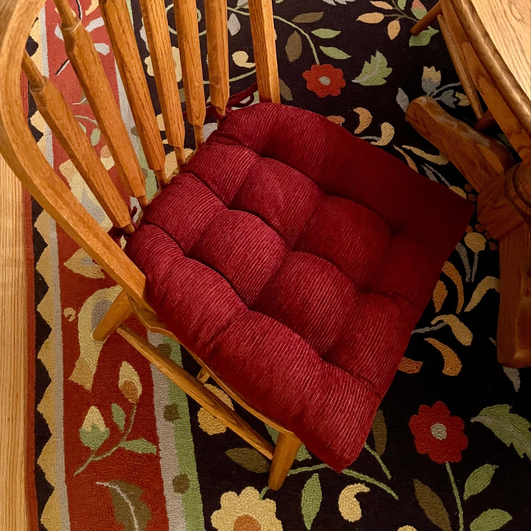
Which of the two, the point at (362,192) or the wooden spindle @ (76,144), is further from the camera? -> The point at (362,192).
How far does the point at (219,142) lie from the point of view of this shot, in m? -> 0.921 metres.
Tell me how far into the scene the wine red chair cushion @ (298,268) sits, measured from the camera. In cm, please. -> 85.5 centimetres.
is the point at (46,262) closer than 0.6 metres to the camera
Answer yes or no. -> No.
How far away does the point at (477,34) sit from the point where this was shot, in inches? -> 31.6 inches.
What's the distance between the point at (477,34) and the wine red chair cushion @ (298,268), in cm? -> 35.1 centimetres.
